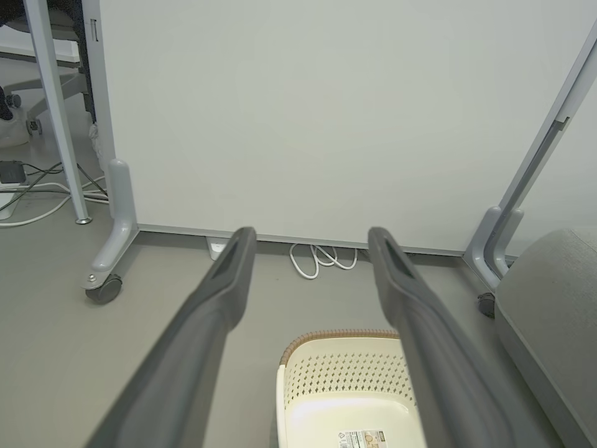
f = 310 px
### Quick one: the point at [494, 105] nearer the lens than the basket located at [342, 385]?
No.

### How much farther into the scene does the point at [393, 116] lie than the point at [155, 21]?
0.109 meters.

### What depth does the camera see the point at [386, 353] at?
0.515 meters.

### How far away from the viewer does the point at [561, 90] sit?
0.623 meters.

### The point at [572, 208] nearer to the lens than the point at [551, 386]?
No.

